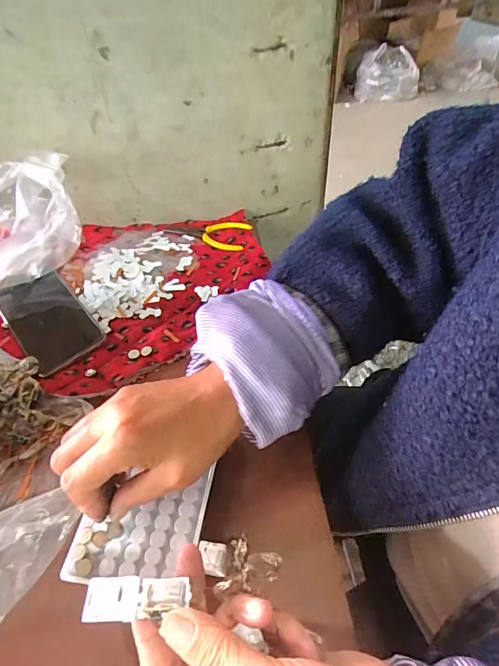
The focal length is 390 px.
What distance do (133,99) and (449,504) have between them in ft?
1.648

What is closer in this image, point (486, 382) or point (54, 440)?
point (486, 382)

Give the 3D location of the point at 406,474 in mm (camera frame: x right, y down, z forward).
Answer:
(103, 92, 256)

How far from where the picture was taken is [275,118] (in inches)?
19.58

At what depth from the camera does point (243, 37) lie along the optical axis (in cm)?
43.2

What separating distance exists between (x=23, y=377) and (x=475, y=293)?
1.306ft

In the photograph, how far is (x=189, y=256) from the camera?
52.1 centimetres

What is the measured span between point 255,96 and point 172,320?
0.971 feet

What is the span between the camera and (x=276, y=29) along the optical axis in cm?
44.1

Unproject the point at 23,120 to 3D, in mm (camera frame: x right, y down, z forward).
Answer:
(-264, -249, 459)

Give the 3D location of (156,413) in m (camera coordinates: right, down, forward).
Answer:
(-0.060, 0.052, 0.253)

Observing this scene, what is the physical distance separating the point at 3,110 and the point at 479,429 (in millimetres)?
564

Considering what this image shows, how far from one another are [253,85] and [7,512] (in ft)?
1.659

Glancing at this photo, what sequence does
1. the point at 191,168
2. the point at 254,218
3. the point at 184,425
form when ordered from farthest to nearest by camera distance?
the point at 254,218 > the point at 191,168 > the point at 184,425

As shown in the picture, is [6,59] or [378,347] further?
[6,59]

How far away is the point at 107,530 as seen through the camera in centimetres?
30.2

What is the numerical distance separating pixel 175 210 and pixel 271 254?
0.162m

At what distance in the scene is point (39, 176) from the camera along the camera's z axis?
48.3cm

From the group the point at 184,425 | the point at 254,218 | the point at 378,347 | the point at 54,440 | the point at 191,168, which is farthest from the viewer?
the point at 254,218

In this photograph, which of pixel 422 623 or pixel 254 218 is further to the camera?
pixel 254 218

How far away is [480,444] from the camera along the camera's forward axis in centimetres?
22.5

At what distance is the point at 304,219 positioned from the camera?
1.989 feet

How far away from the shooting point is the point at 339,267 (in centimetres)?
30.8
